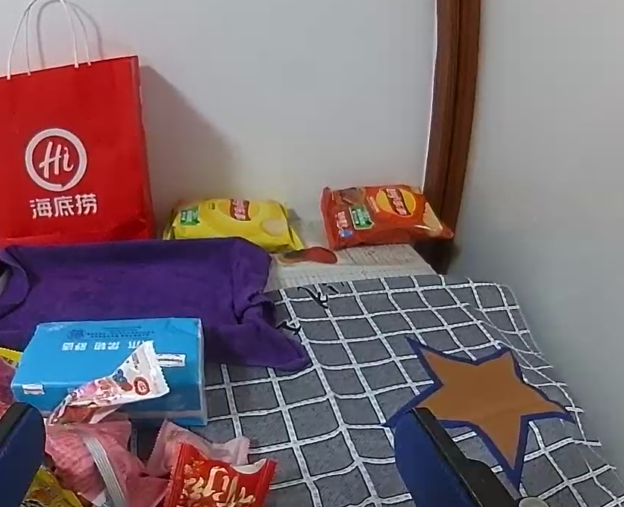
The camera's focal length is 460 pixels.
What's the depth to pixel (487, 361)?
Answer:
Around 17.8 inches
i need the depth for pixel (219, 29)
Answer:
Around 23.3 inches
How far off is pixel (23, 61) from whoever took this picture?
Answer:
Around 20.6 inches
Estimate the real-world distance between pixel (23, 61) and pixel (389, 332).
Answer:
Around 23.9 inches
